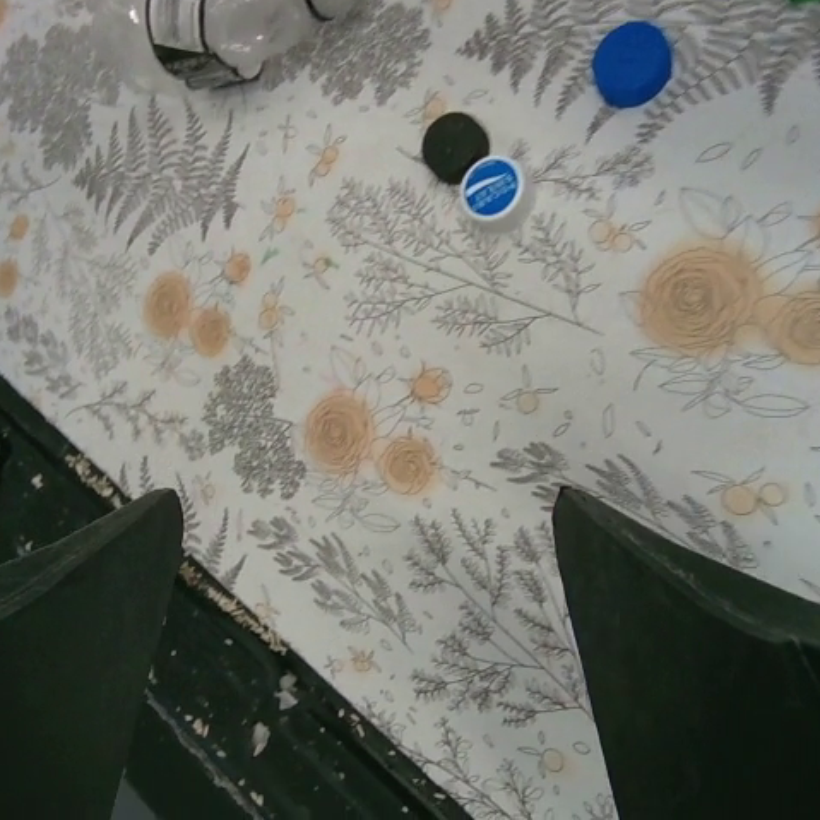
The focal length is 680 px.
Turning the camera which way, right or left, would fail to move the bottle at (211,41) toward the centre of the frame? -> Right
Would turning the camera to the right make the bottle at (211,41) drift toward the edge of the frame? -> Yes
